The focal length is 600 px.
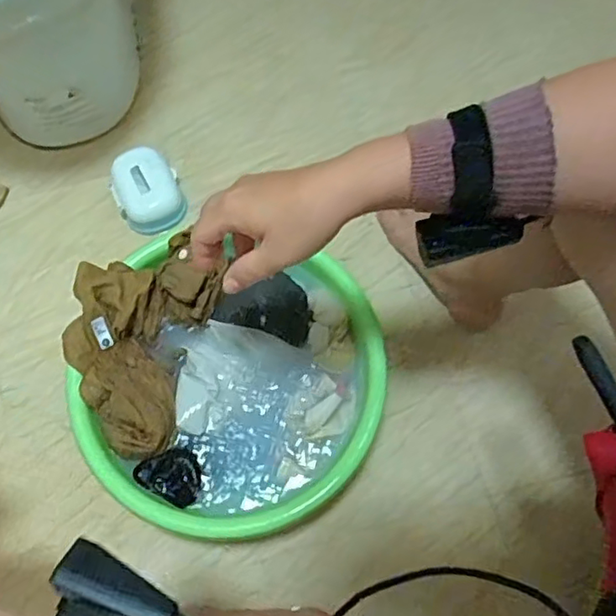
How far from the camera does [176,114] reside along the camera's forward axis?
3.240ft

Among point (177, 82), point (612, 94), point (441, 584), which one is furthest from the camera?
point (177, 82)

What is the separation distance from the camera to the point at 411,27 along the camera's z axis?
104.0cm

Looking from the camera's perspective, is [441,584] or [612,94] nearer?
[612,94]

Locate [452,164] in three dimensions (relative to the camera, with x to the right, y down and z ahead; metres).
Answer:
(0.089, -0.090, 0.381)

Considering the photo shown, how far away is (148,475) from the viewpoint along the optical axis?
2.233 ft

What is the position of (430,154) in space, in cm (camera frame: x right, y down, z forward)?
(7.7, -9.7, 38.4)

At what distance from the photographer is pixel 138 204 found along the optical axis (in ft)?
2.822

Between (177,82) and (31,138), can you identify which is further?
(177,82)

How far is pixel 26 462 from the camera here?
78.3cm

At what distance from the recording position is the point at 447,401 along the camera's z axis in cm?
83.0

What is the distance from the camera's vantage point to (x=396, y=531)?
79.5 centimetres

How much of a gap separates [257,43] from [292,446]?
700mm

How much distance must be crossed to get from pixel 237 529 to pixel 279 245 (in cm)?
37.9

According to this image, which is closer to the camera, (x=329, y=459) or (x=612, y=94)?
(x=612, y=94)

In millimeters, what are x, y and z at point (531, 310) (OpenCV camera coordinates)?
(302, 2, 845)

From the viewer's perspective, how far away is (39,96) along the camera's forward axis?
0.840 meters

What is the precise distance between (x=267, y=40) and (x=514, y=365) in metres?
0.667

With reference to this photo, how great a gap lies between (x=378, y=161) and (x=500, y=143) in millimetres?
74

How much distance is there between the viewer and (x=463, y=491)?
2.651ft

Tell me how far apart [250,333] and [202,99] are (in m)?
0.477

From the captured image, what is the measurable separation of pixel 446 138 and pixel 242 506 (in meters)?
0.469

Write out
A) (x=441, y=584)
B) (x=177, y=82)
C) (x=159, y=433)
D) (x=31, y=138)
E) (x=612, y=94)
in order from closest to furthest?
(x=612, y=94) → (x=159, y=433) → (x=441, y=584) → (x=31, y=138) → (x=177, y=82)
